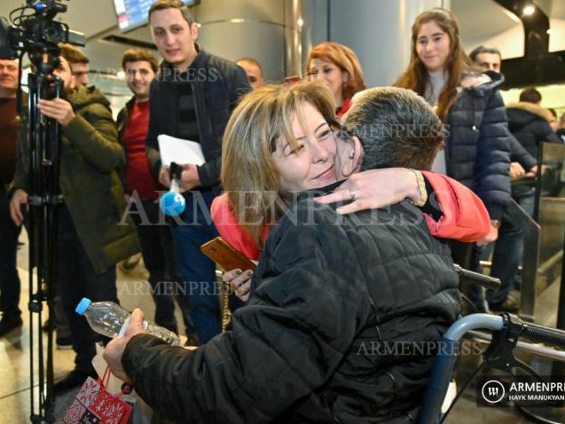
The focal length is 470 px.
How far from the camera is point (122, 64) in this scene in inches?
129

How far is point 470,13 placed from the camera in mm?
6814

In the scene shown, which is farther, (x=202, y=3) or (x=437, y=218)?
(x=202, y=3)

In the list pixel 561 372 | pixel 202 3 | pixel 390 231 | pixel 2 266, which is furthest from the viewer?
pixel 202 3

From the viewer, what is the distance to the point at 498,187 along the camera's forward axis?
6.73 feet

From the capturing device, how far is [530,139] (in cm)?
353

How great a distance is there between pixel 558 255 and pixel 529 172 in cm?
78

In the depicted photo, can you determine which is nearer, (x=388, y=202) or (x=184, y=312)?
(x=388, y=202)

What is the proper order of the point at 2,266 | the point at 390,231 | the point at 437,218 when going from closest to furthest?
the point at 390,231 < the point at 437,218 < the point at 2,266

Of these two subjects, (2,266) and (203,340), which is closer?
(203,340)

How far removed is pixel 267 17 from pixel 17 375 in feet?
10.5

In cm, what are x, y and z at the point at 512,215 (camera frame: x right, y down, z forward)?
(132, 2, 269)

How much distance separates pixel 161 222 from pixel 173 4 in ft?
4.00

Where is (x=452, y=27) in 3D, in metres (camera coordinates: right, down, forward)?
(0.74, -0.80, 2.04)

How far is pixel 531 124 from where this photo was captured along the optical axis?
3.53 metres

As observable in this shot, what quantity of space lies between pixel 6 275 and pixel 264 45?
2.63m

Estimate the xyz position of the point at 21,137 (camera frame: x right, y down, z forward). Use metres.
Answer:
(-1.26, -0.36, 2.28)

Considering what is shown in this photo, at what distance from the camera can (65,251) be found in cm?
234

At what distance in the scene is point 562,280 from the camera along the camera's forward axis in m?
2.24

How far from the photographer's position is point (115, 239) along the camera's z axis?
2.35m

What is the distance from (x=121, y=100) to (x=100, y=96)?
11.7 m

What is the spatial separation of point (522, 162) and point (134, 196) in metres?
2.71

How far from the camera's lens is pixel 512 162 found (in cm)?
340
